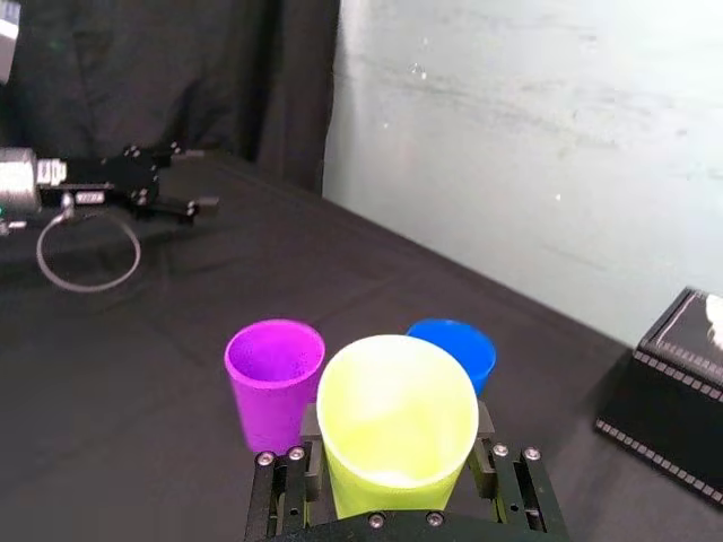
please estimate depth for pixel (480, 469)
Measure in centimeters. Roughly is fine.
The depth is 15 cm.
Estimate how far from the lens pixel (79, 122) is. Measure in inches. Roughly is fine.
Roughly 30 in.
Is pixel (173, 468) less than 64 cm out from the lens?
yes
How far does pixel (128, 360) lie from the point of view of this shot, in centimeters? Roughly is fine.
Somewhere near 38 cm.
